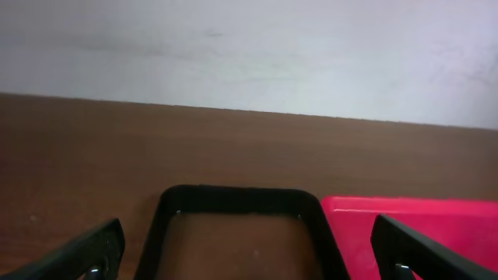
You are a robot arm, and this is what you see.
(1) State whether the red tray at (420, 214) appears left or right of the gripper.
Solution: right
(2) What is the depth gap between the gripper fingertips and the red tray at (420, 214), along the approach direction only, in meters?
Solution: 0.210
